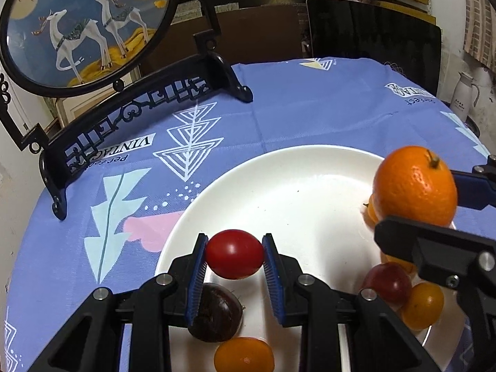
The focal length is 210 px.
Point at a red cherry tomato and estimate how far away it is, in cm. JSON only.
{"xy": [234, 254], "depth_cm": 10.1}
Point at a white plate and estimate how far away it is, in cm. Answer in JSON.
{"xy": [291, 182], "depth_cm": 19.6}
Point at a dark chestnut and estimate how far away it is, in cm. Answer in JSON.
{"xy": [215, 316], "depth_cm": 11.1}
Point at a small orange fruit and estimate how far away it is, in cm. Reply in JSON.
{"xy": [244, 360], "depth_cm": 8.8}
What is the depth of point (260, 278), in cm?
15.2
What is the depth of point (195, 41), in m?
0.298
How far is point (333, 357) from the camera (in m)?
0.040
